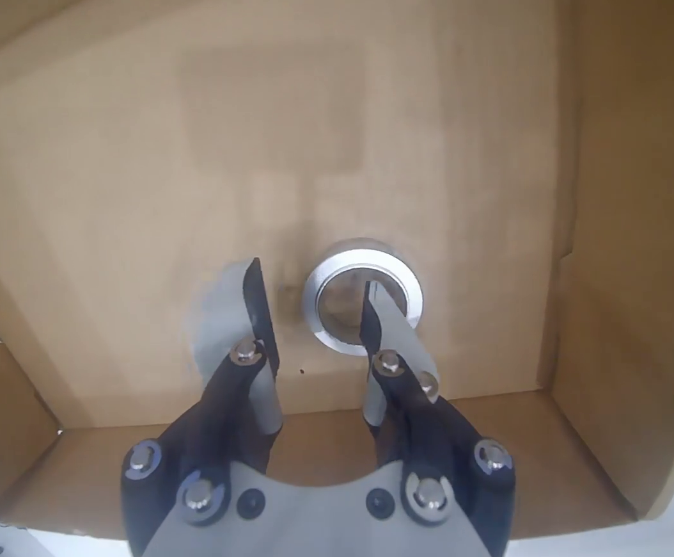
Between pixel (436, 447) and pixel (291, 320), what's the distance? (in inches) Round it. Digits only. 4
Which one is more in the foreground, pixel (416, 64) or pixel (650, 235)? pixel (650, 235)
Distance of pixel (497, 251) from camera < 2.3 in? Nope
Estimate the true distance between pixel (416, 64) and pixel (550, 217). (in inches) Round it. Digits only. 3
